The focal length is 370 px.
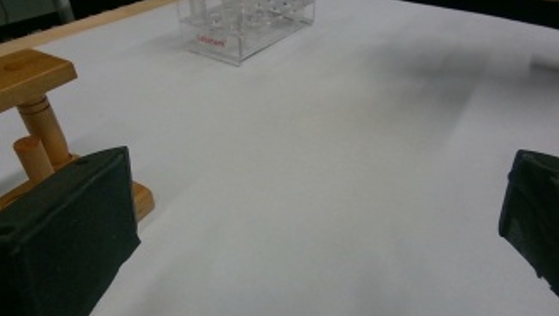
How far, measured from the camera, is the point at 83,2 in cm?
214.5

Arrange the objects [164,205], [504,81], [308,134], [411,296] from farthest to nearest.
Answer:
[504,81]
[308,134]
[164,205]
[411,296]

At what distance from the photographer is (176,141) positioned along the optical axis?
0.28m

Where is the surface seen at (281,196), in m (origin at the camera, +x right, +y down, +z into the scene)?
(0.001, 0.024, 0.232)

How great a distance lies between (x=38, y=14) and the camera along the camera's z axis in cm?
158.9

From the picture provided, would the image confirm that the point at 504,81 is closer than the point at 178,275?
No

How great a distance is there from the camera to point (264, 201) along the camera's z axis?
9.00 inches

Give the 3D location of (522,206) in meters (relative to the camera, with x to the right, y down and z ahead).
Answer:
(0.053, 0.011, 0.081)

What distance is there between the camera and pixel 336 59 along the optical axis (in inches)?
15.55

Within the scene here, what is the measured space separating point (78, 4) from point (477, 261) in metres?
2.49

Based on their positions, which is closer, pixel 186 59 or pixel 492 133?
pixel 492 133

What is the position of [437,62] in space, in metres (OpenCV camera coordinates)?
(0.167, -0.101, 0.390)

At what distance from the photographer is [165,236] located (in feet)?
0.68

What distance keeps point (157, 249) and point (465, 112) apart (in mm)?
264

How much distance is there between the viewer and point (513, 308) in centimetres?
17.5

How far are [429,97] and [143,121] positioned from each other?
246 mm

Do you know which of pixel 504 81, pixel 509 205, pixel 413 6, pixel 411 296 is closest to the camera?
pixel 509 205

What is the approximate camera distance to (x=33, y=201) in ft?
0.21

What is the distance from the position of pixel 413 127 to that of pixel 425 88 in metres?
0.07

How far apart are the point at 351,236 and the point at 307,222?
0.086 feet

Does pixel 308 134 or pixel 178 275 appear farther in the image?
pixel 308 134

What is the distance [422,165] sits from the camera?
257 millimetres

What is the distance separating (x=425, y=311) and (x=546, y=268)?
0.358 ft
